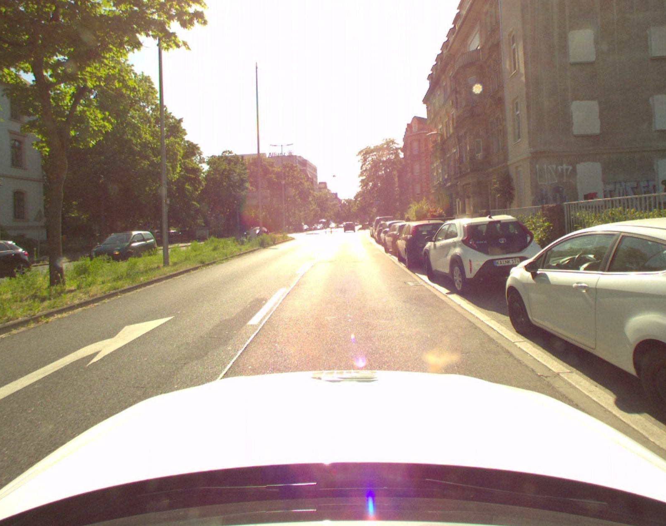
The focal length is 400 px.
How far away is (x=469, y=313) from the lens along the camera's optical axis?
6789 mm

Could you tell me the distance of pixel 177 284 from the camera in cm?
1049

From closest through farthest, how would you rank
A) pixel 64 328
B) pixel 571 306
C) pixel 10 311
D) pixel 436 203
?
pixel 571 306
pixel 64 328
pixel 10 311
pixel 436 203

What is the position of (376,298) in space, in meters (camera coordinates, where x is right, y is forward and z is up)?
(0.87, 8.22, -0.68)

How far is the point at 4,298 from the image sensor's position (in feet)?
27.0

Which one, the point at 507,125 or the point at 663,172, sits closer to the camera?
the point at 663,172

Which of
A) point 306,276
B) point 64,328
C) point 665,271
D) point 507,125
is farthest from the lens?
point 507,125

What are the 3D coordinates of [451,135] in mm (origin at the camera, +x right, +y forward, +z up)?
(10934, 36186, 11640)

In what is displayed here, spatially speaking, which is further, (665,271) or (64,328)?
(64,328)

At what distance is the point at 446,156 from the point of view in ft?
129

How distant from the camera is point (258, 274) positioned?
478 inches

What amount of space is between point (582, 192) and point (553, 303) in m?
19.0

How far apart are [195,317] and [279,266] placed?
777cm

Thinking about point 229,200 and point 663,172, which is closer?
point 663,172

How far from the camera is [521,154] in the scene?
20918mm

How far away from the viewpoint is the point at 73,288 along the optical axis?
8960mm

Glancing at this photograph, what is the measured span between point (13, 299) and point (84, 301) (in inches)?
49.5

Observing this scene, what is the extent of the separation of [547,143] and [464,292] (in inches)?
616

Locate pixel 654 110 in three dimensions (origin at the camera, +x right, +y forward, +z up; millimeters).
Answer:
(16054, 19249, 7538)

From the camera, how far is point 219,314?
7.13 meters

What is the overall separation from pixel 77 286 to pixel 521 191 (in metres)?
20.8

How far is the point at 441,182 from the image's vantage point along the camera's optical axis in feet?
138

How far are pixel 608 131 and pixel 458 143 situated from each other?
11.4 metres
